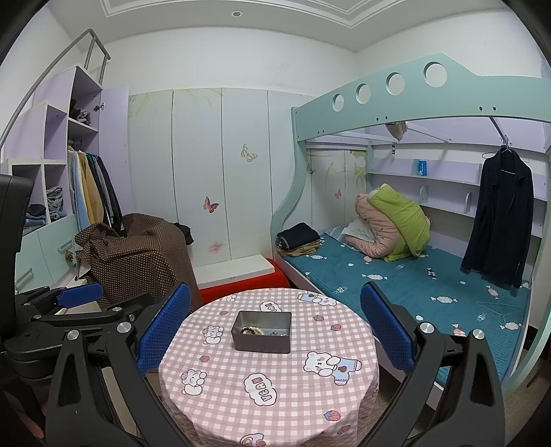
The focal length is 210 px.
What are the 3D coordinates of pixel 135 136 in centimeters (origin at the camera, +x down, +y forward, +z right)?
(-66.4, 126.0, -105.8)

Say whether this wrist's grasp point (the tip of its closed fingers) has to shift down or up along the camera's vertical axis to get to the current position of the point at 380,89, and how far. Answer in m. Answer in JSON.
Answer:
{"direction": "up", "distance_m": 0.716}

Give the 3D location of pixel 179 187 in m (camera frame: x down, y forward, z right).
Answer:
(-0.279, 1.496, -0.726)

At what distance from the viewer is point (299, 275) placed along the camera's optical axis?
146.7 centimetres

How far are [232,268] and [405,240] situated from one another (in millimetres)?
1337

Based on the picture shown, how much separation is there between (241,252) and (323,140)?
1247mm

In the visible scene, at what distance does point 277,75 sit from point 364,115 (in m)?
1.061

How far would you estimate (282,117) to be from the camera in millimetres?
1670

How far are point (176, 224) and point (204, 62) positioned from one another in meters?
1.340

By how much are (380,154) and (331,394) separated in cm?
219.1

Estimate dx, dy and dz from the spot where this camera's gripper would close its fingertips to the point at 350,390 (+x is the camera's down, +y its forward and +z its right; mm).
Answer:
(313, 193, 156)

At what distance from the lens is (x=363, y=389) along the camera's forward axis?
318mm

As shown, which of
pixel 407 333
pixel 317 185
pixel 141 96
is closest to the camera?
pixel 407 333

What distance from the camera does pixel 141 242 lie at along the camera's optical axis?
3.102 feet

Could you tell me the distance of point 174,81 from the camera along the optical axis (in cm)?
127.3

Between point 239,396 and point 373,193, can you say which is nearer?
point 239,396

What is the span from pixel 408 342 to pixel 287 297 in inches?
26.24

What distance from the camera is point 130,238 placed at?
1.026m

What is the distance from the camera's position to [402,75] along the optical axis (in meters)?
0.665

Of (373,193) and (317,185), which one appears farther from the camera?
(317,185)

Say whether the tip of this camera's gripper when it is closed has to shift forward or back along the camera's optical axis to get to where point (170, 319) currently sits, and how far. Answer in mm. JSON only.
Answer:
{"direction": "back", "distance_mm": 36}

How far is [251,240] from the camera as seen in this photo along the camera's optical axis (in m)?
1.810

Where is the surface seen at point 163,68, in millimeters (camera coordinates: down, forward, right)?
(-1263, 1202, -903)

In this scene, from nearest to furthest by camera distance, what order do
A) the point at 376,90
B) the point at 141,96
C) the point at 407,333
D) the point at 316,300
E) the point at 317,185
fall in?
the point at 407,333, the point at 316,300, the point at 376,90, the point at 141,96, the point at 317,185

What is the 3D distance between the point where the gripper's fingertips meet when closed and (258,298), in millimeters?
621

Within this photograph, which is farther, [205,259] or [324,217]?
[324,217]

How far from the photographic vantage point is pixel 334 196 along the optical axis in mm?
2029
